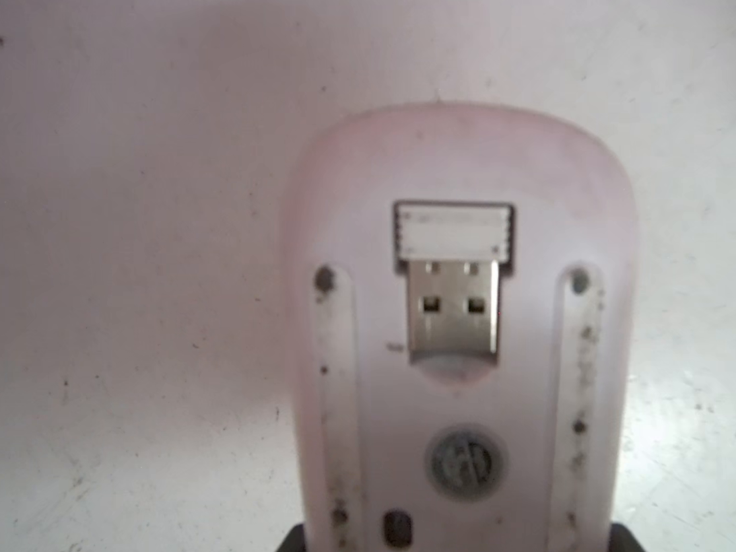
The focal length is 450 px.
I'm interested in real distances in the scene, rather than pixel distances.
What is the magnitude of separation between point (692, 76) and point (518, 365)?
0.14 metres

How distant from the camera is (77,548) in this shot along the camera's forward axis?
168 millimetres

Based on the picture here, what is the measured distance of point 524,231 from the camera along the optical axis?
2.16 inches

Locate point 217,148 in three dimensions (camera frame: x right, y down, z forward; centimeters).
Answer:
(-4.2, -3.6, 15.4)

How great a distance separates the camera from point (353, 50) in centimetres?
14.6

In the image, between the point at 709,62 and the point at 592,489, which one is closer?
the point at 592,489

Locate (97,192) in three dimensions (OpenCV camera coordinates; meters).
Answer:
(-0.076, -0.023, 0.159)

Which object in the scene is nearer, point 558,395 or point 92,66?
point 558,395

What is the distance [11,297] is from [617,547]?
0.18 m

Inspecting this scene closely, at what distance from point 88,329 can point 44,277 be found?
0.02m

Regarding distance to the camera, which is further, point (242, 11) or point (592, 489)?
point (242, 11)

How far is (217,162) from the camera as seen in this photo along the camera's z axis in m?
0.15

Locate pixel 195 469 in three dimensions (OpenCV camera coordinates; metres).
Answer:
(-0.052, 0.059, 0.162)

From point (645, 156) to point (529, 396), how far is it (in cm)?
11.8

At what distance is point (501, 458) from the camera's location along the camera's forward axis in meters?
0.06

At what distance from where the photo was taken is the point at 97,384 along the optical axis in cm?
16.3

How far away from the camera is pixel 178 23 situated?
0.501ft

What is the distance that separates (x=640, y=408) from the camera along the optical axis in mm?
141

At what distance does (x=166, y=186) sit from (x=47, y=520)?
10.5 cm

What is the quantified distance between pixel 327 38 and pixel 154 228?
0.247ft

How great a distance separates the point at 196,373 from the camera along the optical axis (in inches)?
6.27
